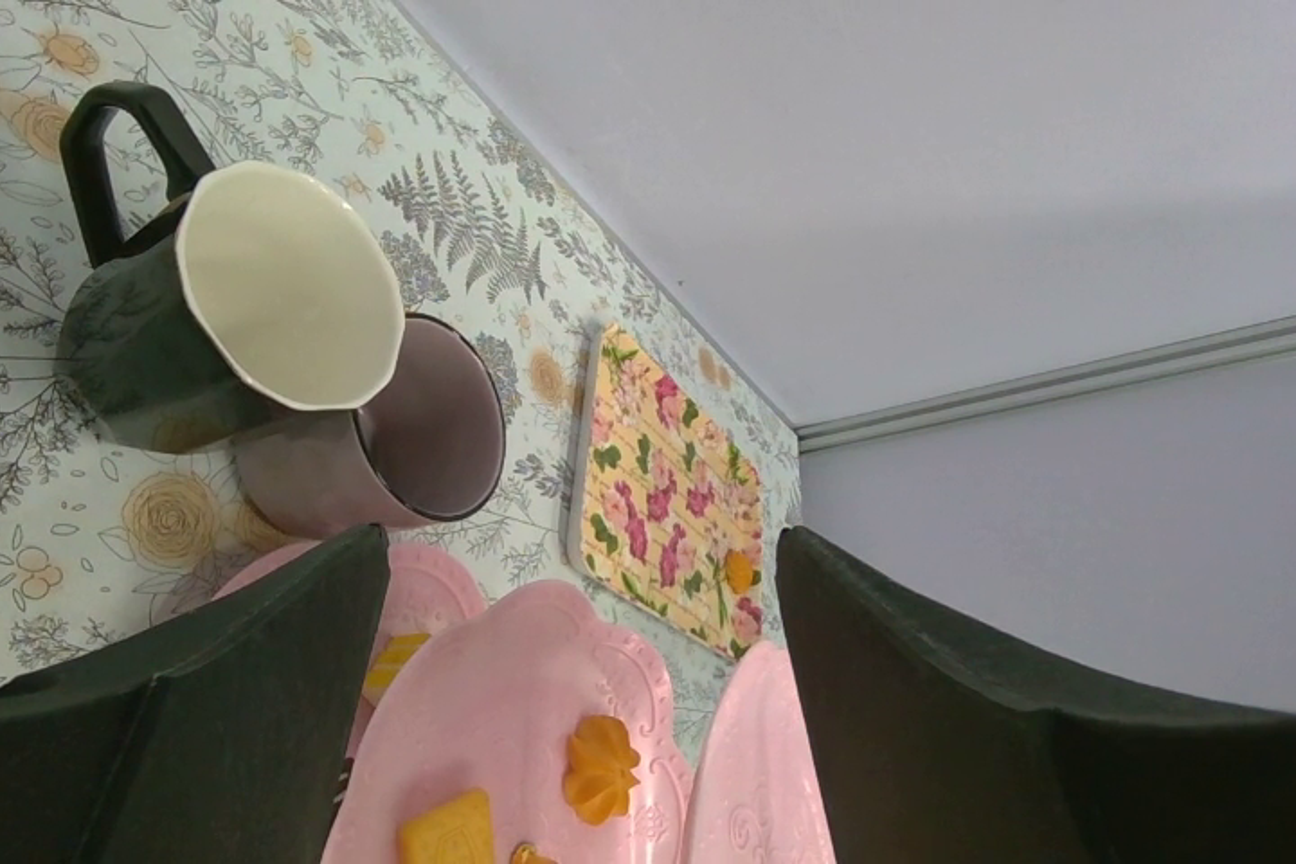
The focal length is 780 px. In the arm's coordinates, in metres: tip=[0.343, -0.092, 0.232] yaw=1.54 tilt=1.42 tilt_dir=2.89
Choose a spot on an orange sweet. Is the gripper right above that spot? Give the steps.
Orange sweet: at (603, 756)
Spot straight below the gripper: (61, 646)
Error right in the picture ≈ 0.166 m
Error up in the picture ≈ -0.031 m
Picture right, in the arm's axes = (cos(yaw), sin(yaw)) = (cos(1.54), sin(1.54)) = (0.031, 1.000)
Picture up, in the arm's axes = (-sin(yaw), cos(yaw)) = (-1.000, 0.031)
Move = error right · picture right + error up · picture up = 0.166 · (0.031, 1.000) + (-0.031) · (-1.000, 0.031) = (0.036, 0.165) m
Goal = tip + move = (0.343, -0.092) + (0.036, 0.165) = (0.379, 0.073) m
Distance to move = √(0.036² + 0.165²) = 0.169 m
Lined up (within 0.02 m)? 0.169 ≥ 0.02, so no
